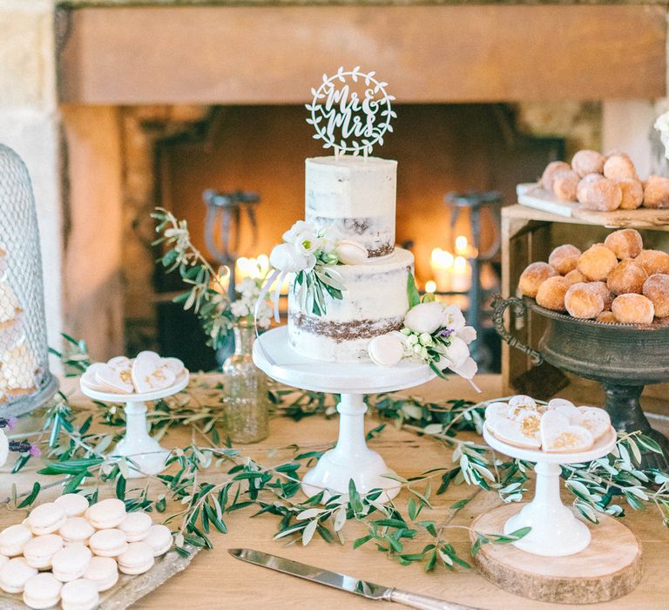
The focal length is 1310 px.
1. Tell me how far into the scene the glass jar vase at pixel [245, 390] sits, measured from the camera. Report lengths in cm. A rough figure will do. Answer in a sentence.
The distance from the camera to the glass jar vase at pixel [245, 390] is 175 cm.
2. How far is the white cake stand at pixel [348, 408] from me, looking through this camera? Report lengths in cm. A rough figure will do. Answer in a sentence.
Relative to the camera, the white cake stand at pixel [348, 408] sits at a depth of 162 cm.
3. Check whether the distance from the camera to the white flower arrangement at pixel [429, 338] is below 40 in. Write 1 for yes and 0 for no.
0
